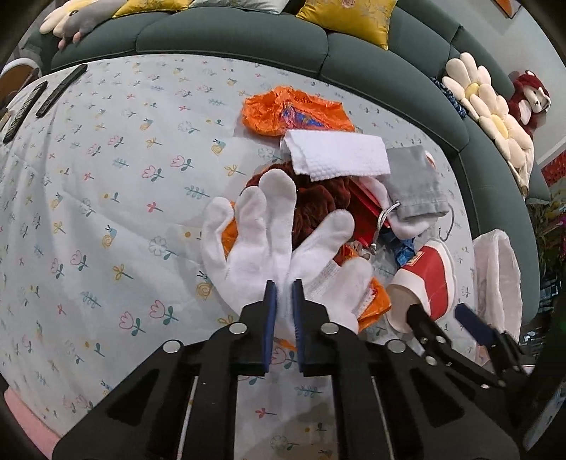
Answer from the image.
1. What's the distance to the spot at (259, 271) from the camera position (cm)? Digits only.
13
2. Guess how far the spot at (337, 177) is from the lens. Answer in cm. Digits only.
16
3. Depth ordering question: the spot at (213, 162) in front of the spot at (323, 201) relative to the camera? (yes/no)
no
4. Estimate the distance from the camera to the spot at (426, 377). Answer in cm. Digits only.
5
